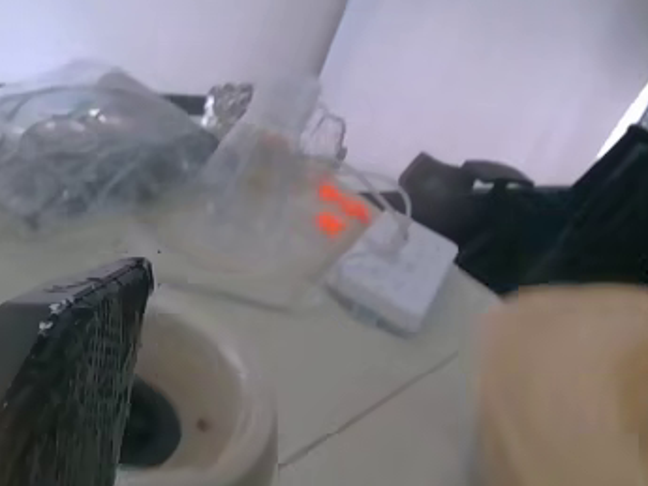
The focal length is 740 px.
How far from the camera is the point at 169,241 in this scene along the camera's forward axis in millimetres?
599

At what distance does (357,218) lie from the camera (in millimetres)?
778

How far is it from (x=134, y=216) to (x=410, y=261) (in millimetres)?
261

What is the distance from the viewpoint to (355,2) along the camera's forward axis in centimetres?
111.5

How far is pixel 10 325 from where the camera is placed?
0.07 metres

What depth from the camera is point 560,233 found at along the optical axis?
2.927ft

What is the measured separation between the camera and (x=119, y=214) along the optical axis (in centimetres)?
59.9

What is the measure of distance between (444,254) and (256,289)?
24.5 cm

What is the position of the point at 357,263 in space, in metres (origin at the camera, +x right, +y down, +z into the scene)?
(0.030, 0.018, 0.656)

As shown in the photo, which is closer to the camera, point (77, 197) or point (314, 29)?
point (77, 197)

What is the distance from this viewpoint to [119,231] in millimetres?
582

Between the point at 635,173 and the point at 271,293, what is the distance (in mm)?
470

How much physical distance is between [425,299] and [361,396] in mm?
148

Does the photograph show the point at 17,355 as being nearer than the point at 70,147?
Yes

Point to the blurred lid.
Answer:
(611,470)

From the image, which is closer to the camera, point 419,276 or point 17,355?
point 17,355

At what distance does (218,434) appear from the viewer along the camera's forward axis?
0.25m

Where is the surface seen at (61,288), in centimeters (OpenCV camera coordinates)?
(-3.0, 0.5, 8.6)
